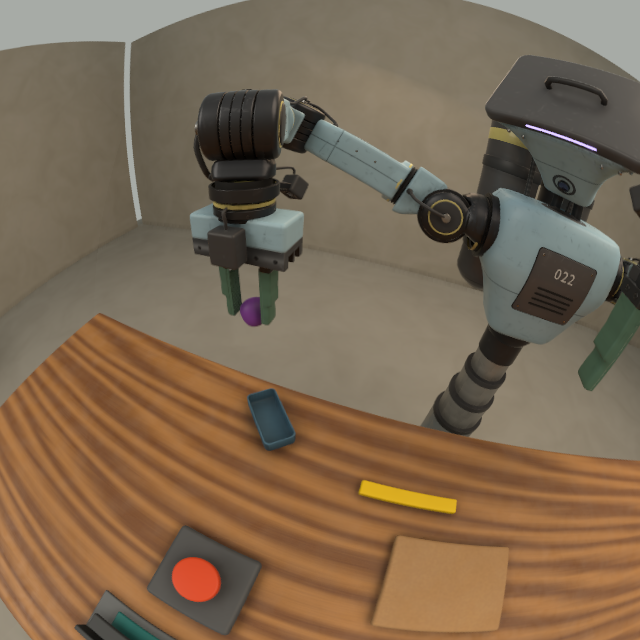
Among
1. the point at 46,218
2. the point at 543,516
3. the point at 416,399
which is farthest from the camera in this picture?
the point at 46,218

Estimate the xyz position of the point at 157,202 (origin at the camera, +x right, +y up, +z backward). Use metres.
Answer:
(-2.238, 1.619, -3.303)

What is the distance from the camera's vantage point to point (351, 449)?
49.4 centimetres

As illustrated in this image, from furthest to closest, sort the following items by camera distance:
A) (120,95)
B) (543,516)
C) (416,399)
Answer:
(120,95) → (416,399) → (543,516)

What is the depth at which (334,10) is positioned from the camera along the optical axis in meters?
1.476

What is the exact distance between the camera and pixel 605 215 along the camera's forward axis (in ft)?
5.463

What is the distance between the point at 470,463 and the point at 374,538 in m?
0.244

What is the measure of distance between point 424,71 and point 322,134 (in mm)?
2318

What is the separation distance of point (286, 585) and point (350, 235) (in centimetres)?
283.1

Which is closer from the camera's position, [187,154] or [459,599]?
[459,599]

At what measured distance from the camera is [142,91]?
2.343 meters

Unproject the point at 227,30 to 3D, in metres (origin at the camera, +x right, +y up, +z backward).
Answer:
(-0.945, 2.958, -1.758)

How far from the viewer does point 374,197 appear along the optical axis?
2504mm

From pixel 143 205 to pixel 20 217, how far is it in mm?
1890

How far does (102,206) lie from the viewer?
2.806 m

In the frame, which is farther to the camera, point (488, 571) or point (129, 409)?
point (129, 409)

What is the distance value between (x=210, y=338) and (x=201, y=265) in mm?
1115

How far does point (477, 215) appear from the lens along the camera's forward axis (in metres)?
0.412

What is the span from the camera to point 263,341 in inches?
73.47

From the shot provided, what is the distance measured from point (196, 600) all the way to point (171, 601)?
0.059 m

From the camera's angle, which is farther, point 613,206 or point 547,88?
point 613,206

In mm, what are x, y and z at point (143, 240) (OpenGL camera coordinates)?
(-2268, 1022, -3125)

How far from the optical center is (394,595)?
272 mm
